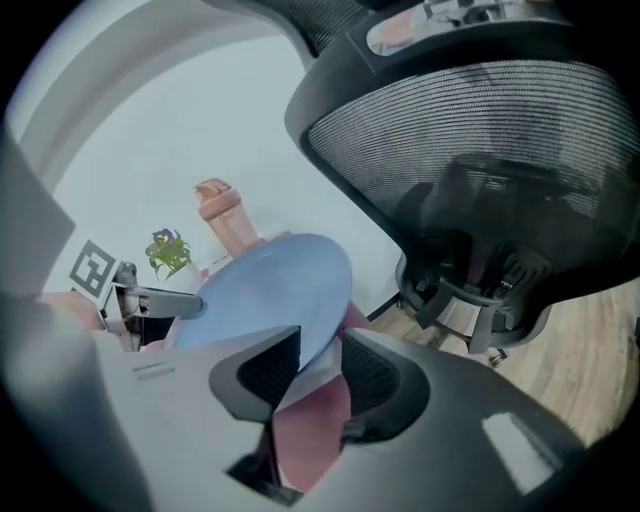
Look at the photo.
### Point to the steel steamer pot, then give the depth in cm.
I can't spot any steel steamer pot.

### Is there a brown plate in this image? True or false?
False

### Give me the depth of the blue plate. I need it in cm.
17 cm from the camera.

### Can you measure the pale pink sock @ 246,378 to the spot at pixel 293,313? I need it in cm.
I'd need a view that shows the pale pink sock, and this one doesn't.

